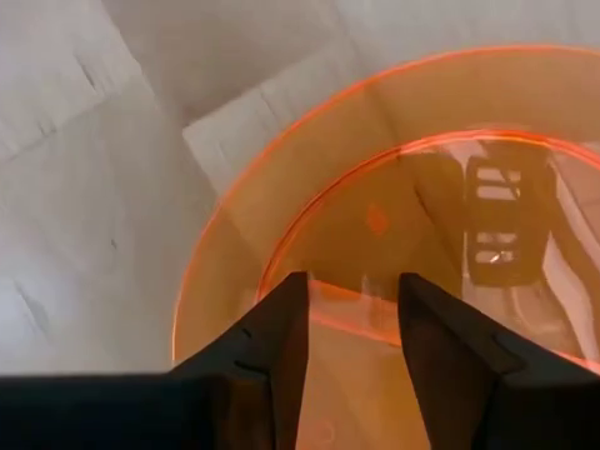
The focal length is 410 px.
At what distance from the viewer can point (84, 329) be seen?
4.72 inches

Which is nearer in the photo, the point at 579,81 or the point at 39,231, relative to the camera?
the point at 579,81

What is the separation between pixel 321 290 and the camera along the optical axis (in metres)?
0.110

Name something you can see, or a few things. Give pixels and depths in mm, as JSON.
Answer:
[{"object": "orange plate", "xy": [446, 188], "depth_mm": 102}]

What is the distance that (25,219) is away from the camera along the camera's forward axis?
11.2 cm

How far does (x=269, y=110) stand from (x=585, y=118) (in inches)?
3.02

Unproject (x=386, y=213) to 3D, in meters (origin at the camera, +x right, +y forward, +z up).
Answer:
(0.023, 0.104, 0.003)

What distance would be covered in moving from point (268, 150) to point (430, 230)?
47 millimetres

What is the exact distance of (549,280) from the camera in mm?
105

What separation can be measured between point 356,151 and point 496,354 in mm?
58

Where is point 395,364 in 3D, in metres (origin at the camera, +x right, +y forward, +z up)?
(0.027, 0.115, -0.040)

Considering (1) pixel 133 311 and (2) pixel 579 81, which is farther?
(1) pixel 133 311

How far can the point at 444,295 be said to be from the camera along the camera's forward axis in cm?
8.5

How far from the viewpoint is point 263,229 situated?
10.8 centimetres

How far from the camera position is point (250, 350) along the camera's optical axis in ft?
0.210

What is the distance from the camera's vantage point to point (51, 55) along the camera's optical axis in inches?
3.91

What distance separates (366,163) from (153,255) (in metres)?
0.062
